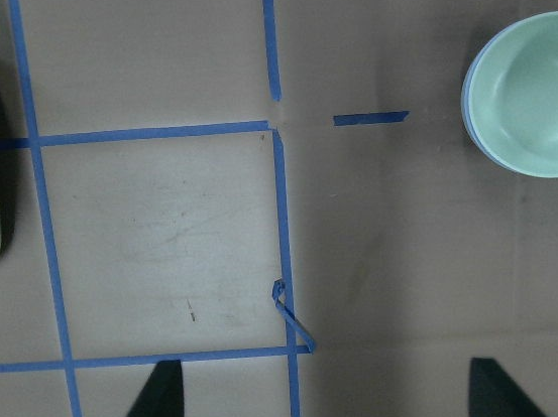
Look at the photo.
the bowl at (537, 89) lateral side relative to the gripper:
right
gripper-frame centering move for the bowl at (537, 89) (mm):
right by 222, then up by 129
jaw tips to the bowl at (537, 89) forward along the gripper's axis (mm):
299
